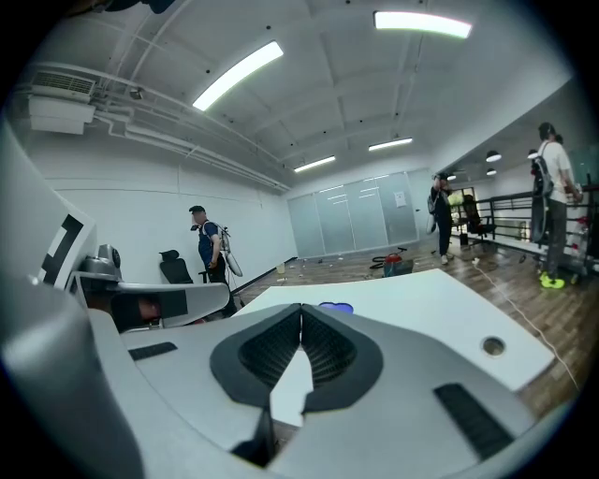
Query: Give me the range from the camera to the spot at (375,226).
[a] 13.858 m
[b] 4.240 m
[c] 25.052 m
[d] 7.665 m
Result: b
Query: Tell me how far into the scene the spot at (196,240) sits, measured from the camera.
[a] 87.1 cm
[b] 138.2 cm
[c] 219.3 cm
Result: c
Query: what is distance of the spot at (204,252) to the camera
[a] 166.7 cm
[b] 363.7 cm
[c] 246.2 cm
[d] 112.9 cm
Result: a
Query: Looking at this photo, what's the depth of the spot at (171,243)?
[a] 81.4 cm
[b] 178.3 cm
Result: b
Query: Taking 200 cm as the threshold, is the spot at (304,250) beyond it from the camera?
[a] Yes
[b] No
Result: a
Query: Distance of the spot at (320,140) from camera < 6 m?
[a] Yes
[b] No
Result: a
